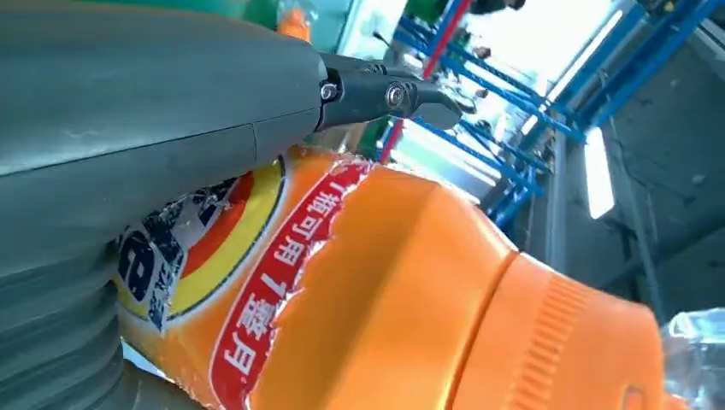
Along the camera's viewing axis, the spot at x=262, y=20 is 53.0 cm out.
